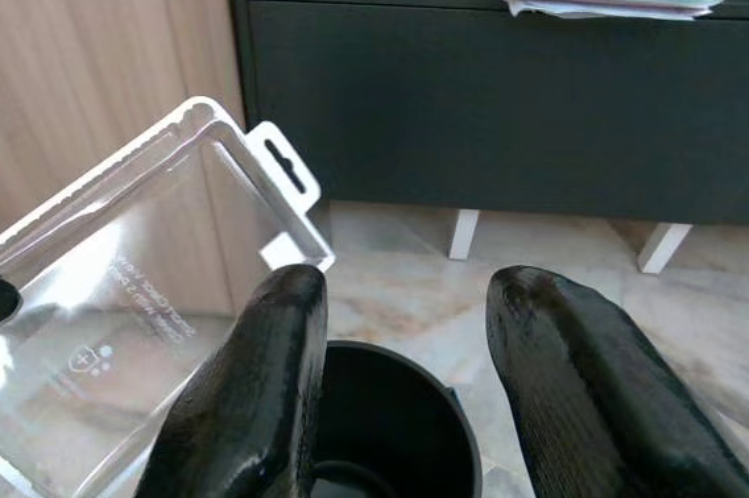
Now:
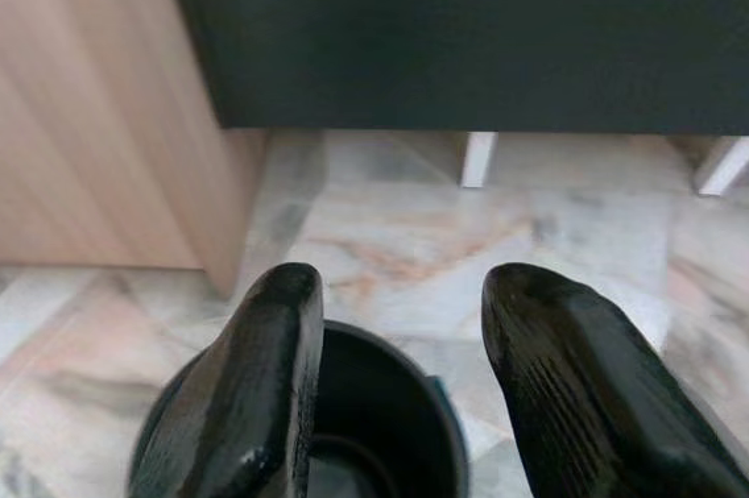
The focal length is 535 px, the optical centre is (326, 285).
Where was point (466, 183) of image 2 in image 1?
[453, 255]
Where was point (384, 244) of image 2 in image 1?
[384, 302]
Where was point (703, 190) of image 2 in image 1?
[645, 269]
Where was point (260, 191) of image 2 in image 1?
hidden
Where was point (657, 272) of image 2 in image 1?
hidden
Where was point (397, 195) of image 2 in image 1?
[394, 262]
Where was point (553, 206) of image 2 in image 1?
hidden
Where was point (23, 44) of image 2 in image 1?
[137, 116]
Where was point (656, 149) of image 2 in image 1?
[606, 235]
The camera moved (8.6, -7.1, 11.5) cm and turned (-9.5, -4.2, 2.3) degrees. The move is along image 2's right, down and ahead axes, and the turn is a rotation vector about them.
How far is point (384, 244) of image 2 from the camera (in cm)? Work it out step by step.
In image 1: (384, 302)
Lens distortion: small
Corrected for the turn = (384, 302) rotated by (9.5, 4.2, -2.3) degrees = (424, 209)
Parallax in x = 424 - 384 = 40 px
Pixels from centre = 424 - 326 = 98 px
Depth = (focal length × move right - pixels from centre × move ahead) / parallax = (535 × 8.6 - 98 × 11.5) / 40 = (4601 - 1127) / 40 = 3474 / 40 = 86.8 cm
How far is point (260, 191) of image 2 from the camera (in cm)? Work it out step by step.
In image 1: hidden, so can't triangulate
Depth by eye ≈ 94.4 cm
